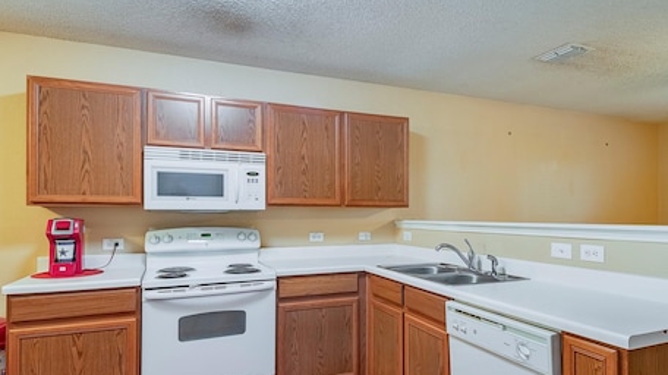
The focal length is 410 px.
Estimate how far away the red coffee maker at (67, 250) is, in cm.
244.9
